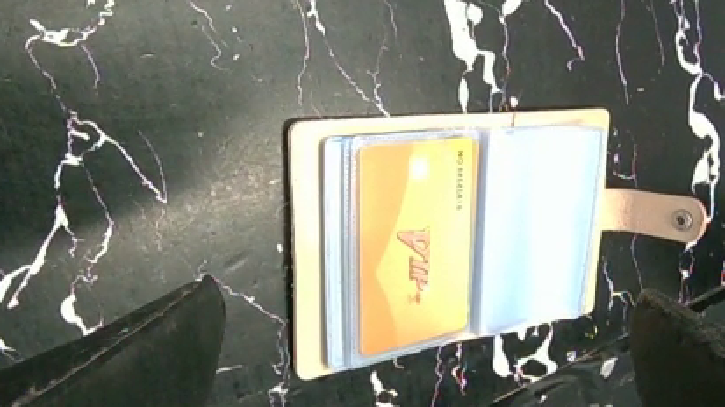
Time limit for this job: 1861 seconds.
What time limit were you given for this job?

1861 seconds

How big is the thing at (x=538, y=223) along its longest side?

0.093 m

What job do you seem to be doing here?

Handling a card in a holder

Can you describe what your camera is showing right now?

An open card holder with clear plastic sleeves and an orange VIP card lies on a black surface with white marble-like veins, with dark gripper fingers at the lower edges.

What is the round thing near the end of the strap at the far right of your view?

A metal snap button

